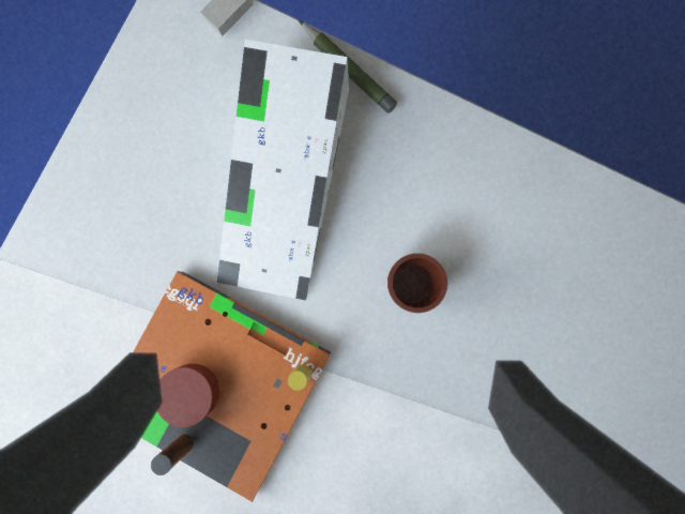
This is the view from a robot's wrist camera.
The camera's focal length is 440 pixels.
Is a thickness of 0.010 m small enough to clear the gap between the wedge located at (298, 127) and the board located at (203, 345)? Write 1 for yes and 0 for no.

0

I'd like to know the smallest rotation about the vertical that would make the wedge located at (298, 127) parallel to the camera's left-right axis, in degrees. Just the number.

79

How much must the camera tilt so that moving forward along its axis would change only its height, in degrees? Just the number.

4

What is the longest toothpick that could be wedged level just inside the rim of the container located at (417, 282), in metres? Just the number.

0.034

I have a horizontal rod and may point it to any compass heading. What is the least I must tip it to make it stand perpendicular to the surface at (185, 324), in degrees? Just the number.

90

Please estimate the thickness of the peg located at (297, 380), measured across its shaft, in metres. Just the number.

0.013

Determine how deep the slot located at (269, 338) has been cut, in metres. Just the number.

0.004

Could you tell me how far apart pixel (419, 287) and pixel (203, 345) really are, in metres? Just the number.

0.166

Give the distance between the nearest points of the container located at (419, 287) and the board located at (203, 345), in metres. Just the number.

0.061

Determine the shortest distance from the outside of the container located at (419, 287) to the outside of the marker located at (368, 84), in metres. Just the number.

0.114

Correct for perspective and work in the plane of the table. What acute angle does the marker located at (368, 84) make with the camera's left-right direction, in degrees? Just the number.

44

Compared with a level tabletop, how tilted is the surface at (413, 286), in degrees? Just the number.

0

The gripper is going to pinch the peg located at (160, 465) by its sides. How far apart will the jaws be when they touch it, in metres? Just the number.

0.013

